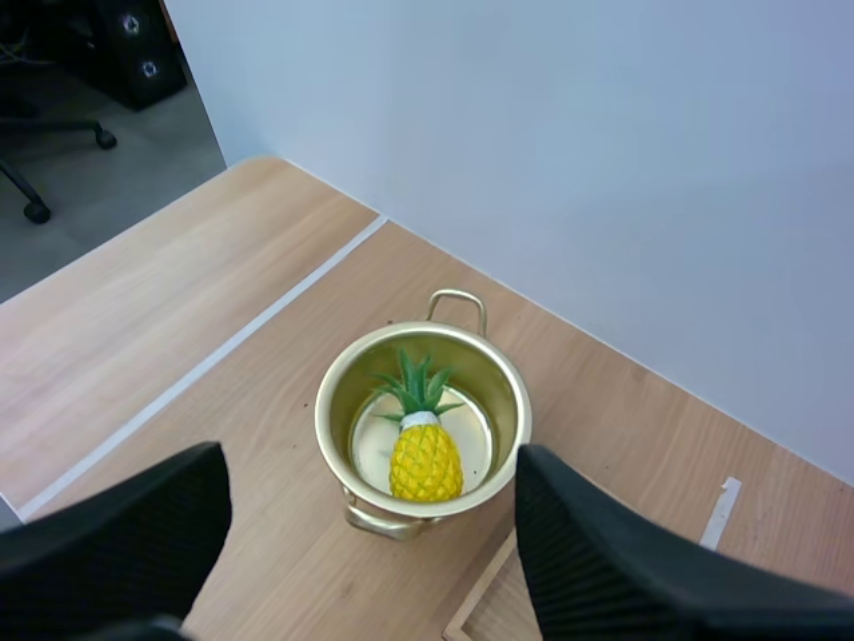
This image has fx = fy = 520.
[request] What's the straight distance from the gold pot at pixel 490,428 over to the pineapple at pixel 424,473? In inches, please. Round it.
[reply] roughly 4 inches
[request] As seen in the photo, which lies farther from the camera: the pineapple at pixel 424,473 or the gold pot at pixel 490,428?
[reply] I'd go with the gold pot.
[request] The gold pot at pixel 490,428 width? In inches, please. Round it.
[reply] Around 6 inches, I'd say.
